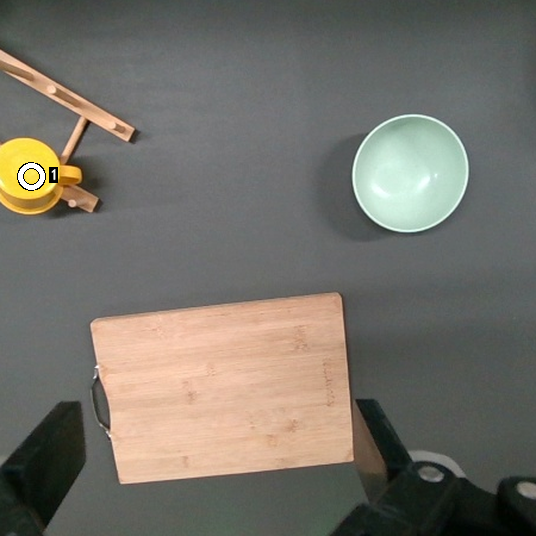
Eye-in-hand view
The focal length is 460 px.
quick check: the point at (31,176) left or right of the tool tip That's left.
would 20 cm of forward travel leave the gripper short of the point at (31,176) yep
